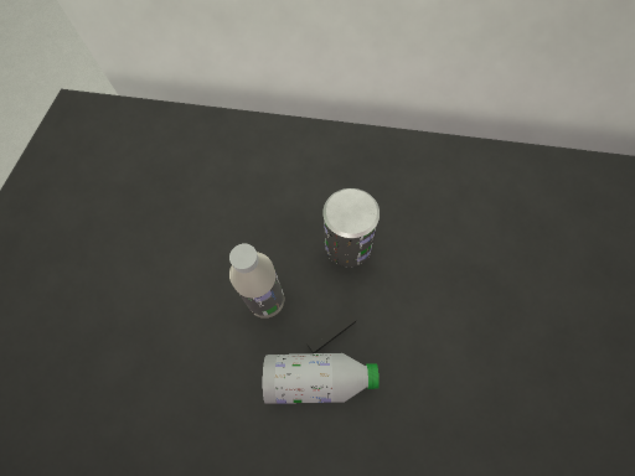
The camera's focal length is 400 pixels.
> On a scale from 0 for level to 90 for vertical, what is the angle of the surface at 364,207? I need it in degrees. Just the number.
0
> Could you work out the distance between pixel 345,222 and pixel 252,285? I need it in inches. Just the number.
6
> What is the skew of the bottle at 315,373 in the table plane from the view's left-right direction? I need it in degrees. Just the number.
1
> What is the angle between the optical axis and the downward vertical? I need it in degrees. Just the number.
25
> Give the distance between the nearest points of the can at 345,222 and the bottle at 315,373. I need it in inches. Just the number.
5
